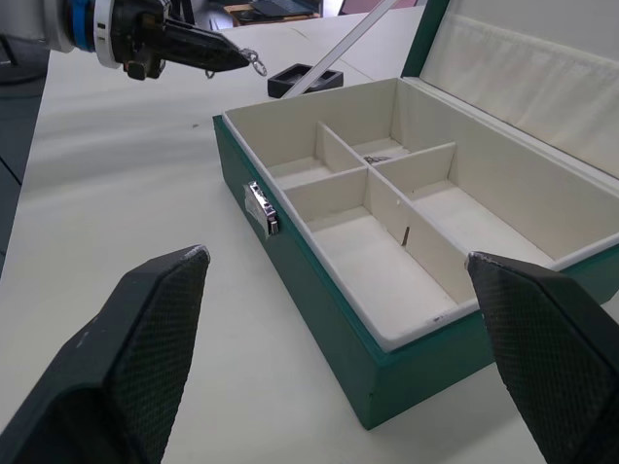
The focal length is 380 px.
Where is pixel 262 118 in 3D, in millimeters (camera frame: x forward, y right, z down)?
(291, -37, -87)

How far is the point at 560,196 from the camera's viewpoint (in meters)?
0.234

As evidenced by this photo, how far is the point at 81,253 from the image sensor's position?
0.259 metres

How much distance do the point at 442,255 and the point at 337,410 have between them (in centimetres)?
10.5

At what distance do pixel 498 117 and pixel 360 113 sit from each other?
0.109 meters

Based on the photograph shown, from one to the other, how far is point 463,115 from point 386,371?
0.717 feet

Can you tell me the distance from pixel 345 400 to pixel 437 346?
6.2cm

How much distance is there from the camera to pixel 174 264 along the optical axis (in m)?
0.076

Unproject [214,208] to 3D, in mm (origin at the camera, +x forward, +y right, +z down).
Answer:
(295, -74, -18)

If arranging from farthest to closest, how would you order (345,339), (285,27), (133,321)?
(285,27), (345,339), (133,321)

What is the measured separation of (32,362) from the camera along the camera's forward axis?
19.8 centimetres

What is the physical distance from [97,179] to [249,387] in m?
0.238

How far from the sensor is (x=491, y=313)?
92 millimetres

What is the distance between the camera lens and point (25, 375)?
0.630ft

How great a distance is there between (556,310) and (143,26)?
33.1cm

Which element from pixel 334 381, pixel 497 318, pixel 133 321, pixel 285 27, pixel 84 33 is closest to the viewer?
pixel 133 321

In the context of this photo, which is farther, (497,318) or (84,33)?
(84,33)

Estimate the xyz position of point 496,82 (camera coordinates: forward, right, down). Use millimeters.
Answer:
(286, 142, -114)

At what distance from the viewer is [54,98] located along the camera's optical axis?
456mm

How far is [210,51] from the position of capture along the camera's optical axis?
12.30 inches

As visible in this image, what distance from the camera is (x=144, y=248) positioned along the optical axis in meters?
0.262

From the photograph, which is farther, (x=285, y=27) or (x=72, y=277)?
(x=285, y=27)

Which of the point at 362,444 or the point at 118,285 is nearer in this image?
the point at 118,285
